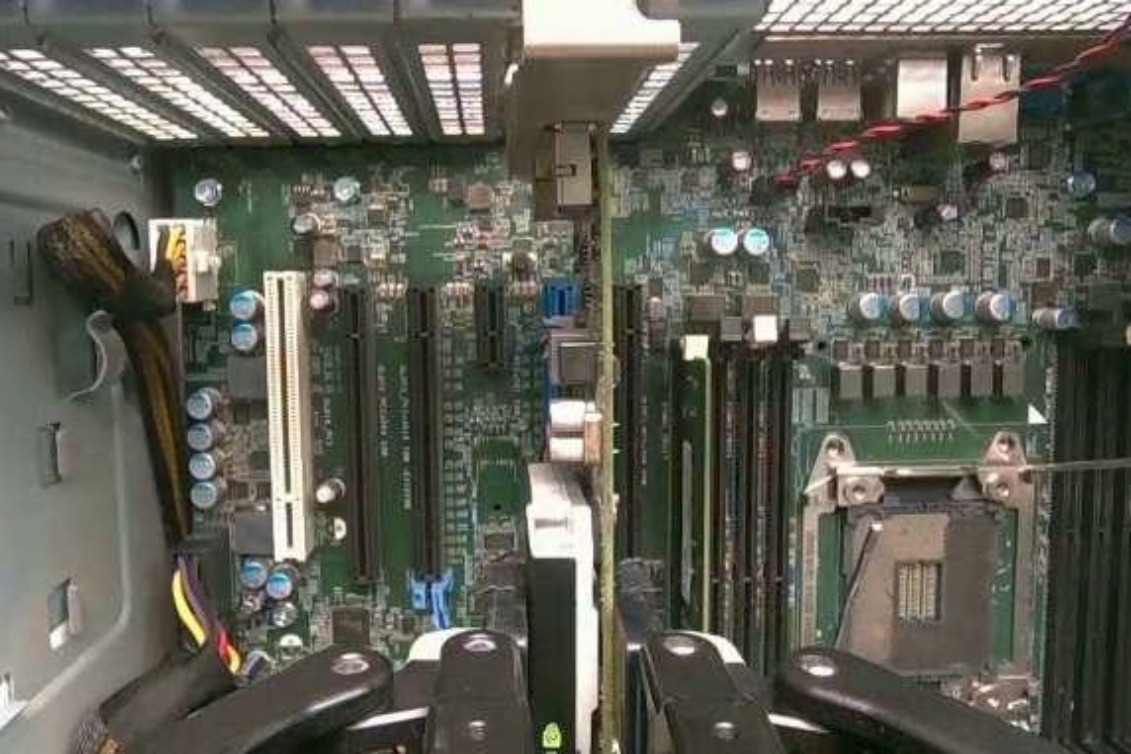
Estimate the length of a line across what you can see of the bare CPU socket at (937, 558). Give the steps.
Real span ~ 7.6 cm
Edge pixels: (803, 558), (1033, 558)
Apparent span = 1033 - 803 = 230 px
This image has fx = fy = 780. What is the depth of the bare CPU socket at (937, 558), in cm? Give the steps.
Distance from the camera = focal length * real span / apparent span = 780 * 7.6 / 230 = 25.8 cm
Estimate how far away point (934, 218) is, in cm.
23.4
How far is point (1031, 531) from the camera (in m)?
0.249
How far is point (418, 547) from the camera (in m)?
0.239
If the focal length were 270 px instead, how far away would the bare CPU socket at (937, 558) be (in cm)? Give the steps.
Distance from the camera = focal length * real span / apparent span = 270 * 7.6 / 230 = 8.9 cm
